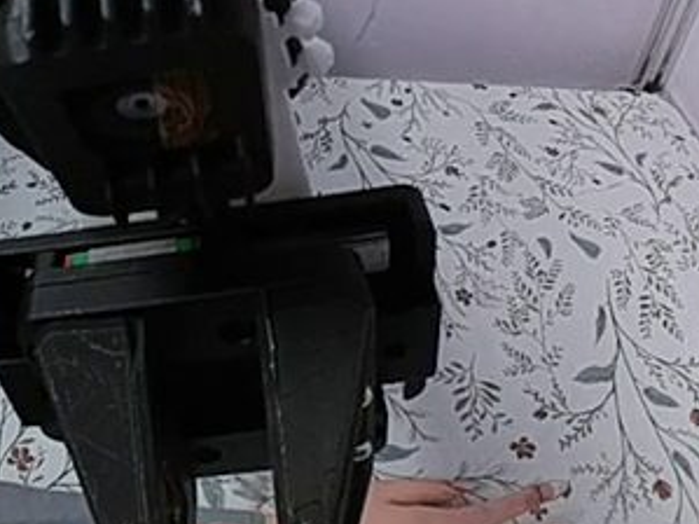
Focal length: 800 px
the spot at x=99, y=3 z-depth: 9.3 cm
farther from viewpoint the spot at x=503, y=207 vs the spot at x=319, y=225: the spot at x=503, y=207
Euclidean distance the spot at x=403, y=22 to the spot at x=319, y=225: 65.6 cm
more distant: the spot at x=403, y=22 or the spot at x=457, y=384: the spot at x=403, y=22
